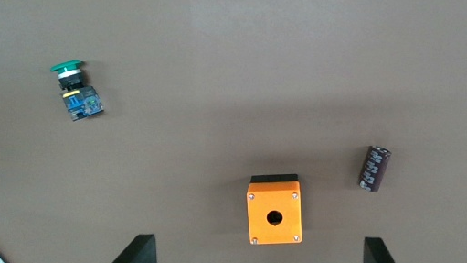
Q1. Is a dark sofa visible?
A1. no

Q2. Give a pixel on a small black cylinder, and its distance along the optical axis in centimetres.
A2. (x=375, y=167), 50.8 centimeters

